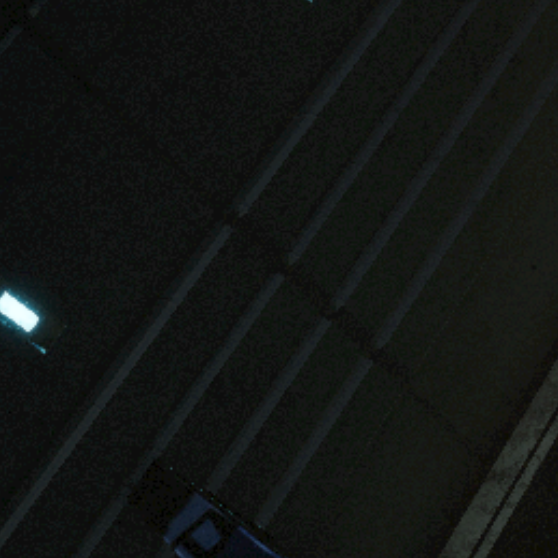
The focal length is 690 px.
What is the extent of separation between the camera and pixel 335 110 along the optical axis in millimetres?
9065

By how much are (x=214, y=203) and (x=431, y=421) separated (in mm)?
4757

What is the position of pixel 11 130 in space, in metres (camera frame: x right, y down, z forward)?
(-2.80, -1.53, 7.01)

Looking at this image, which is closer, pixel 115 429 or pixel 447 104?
pixel 115 429

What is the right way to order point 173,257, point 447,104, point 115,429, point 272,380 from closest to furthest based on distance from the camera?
point 115,429
point 173,257
point 272,380
point 447,104

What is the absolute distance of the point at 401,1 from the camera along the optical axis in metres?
9.51

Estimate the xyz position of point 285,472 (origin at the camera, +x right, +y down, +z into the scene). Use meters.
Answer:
(0.05, 2.62, 9.18)

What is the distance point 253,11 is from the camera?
863cm

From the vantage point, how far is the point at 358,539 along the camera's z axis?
9947mm

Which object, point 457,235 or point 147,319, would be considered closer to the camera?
point 147,319

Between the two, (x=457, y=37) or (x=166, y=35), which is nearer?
(x=166, y=35)

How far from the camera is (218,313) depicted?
8353 mm

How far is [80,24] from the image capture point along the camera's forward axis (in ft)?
24.1

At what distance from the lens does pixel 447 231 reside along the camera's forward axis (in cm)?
1034

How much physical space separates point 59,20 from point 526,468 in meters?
8.85

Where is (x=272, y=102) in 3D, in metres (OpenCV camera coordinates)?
(-0.13, -2.19, 8.83)

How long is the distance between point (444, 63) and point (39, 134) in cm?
566

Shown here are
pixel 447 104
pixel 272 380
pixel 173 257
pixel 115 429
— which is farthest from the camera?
pixel 447 104

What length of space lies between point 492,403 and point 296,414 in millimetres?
3769

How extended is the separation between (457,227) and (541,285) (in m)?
2.21

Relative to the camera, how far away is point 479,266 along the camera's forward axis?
1053cm

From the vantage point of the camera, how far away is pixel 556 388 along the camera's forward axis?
36.8 feet

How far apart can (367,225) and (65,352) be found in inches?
169
